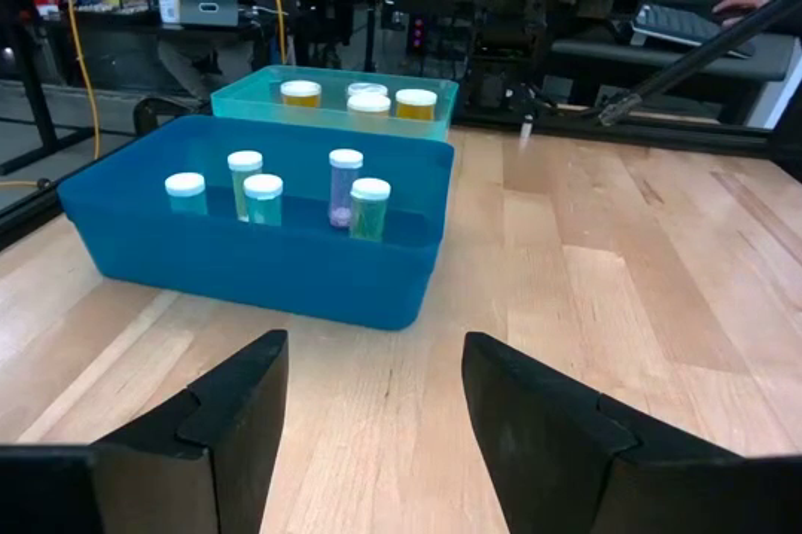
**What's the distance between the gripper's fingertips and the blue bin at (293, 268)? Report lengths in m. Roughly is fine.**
Estimated at 0.19 meters.

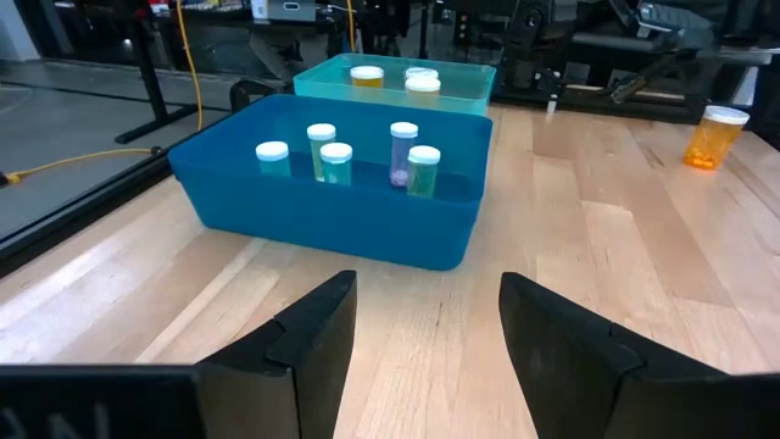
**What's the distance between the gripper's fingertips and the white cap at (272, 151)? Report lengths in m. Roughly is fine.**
Estimated at 0.27 meters.

